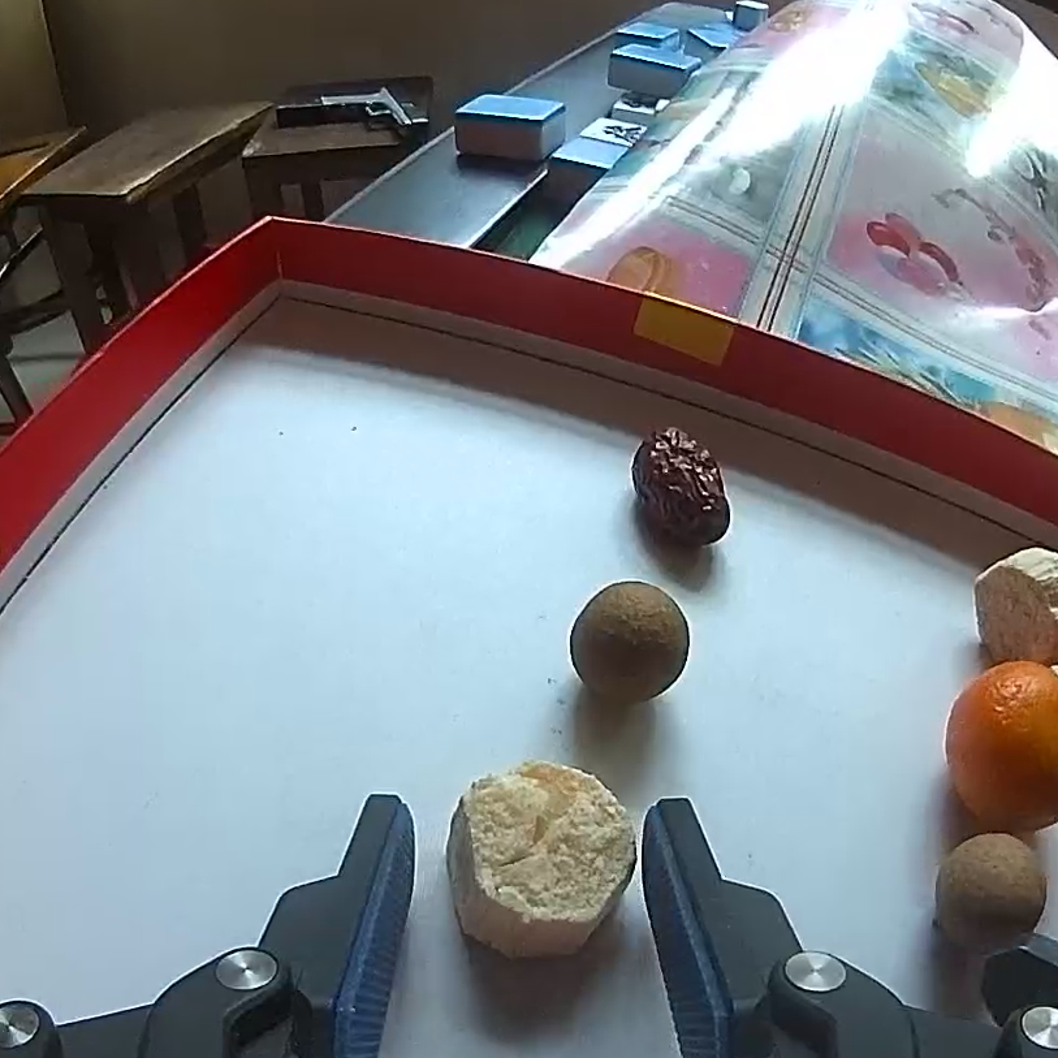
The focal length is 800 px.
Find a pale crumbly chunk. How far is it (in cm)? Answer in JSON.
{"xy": [536, 842], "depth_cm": 11.6}
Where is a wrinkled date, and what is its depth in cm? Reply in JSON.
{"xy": [681, 489], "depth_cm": 16.8}
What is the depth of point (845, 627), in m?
0.17
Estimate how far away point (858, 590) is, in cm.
17.4
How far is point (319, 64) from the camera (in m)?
1.20
